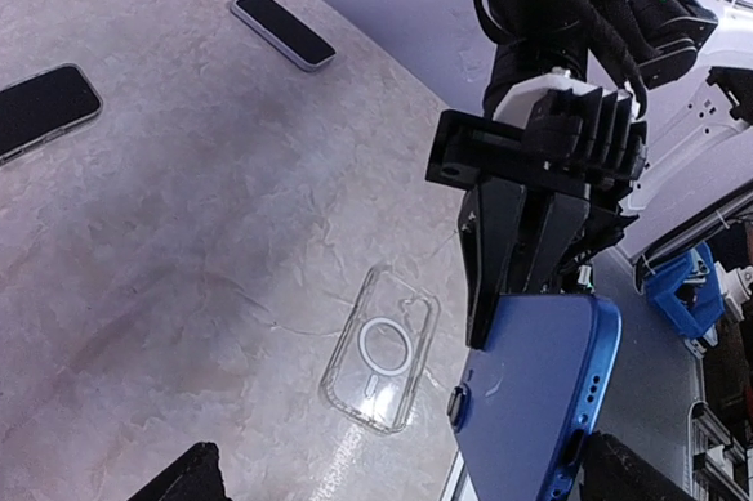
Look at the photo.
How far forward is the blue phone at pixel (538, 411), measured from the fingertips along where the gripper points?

1.8 cm

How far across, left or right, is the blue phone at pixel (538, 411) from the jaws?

Right 3.6 cm

